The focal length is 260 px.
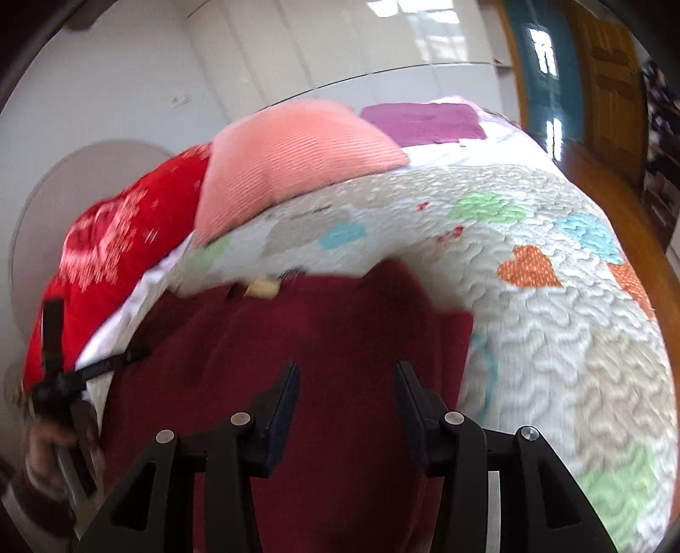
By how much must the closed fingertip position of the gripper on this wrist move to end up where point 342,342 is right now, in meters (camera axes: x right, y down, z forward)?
(0.000, -0.008, 0.057)

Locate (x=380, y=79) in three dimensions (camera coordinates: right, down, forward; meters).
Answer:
(0.261, -1.485, 1.273)

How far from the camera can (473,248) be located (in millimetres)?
224

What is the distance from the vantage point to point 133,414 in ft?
0.630

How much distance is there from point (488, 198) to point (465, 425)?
0.982 feet

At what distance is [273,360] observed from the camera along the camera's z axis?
20.0 centimetres

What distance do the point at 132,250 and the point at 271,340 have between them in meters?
0.490

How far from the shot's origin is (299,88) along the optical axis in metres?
1.450

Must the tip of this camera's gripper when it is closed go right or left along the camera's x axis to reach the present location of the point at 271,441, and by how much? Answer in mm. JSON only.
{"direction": "left", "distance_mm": 23}

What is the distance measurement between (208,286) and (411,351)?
31.2 cm

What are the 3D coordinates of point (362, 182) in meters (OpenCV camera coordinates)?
(0.036, -0.200, 0.409)

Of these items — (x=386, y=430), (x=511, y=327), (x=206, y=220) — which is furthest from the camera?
(x=206, y=220)

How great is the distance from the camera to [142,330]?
279 millimetres

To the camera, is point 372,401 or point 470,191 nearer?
point 372,401

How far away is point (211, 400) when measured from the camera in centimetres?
18.7

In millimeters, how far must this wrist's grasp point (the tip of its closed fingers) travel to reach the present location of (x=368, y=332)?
57

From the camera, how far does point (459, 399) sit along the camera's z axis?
149mm

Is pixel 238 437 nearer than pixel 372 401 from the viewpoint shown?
Yes

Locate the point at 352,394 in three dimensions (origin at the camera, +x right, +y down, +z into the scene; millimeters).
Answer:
(7, 58, 158)

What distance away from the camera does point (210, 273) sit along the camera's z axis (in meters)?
0.379

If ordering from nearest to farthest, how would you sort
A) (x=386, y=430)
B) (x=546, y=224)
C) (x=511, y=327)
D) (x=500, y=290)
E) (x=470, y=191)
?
(x=386, y=430) < (x=511, y=327) < (x=500, y=290) < (x=546, y=224) < (x=470, y=191)

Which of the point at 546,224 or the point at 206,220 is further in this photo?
the point at 206,220

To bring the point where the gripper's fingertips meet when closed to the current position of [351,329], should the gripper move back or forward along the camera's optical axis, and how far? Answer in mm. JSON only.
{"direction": "forward", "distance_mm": 61}

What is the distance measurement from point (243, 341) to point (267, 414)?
0.159 m

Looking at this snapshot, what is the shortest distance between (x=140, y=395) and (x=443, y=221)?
385mm

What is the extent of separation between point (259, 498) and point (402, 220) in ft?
1.006

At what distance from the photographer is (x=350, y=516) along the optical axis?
0.351ft
